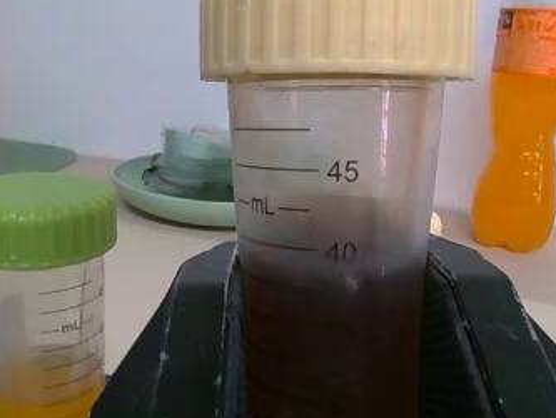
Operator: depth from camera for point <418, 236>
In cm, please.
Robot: I'd estimate 8.3 cm.
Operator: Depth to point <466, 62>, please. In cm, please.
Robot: 8.0 cm.
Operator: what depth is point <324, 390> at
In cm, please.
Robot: Maybe 8.3 cm.
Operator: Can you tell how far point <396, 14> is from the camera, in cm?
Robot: That's 7.2 cm.
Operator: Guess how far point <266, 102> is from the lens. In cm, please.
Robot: Point <266, 102> sits about 7.8 cm away.
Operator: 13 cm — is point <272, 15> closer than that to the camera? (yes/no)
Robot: yes
